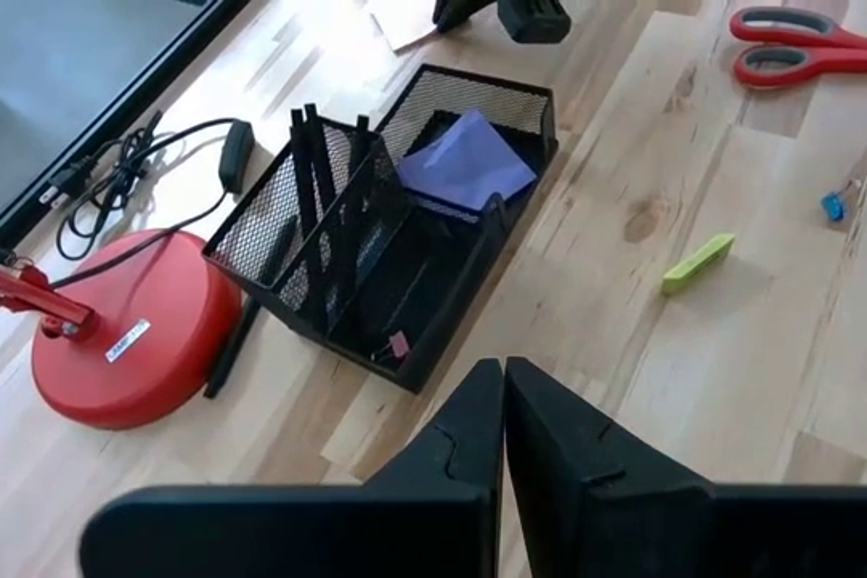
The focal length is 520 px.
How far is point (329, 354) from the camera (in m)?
0.34
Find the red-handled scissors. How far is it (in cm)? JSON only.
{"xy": [814, 48], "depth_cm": 36.2}
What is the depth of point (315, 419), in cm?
32.1
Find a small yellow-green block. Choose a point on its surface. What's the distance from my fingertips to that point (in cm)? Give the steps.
Where the fingertips would meet: at (511, 384), depth ≈ 11.0 cm
Small yellow-green block: at (713, 251), depth ≈ 30.1 cm
Forward = object depth − fingertip depth = 30.1 − 11.0 = 19.1 cm
Right of the fingertips ≈ 13.5 cm
Down from the fingertips ≈ -4.4 cm
Distance = √(forward² + right² + down²) = √(19.1² + 13.5² + (-4.4)²) = 23.8 cm
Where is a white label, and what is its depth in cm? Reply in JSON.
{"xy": [135, 331], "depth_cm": 34.6}
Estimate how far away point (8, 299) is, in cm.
29.5
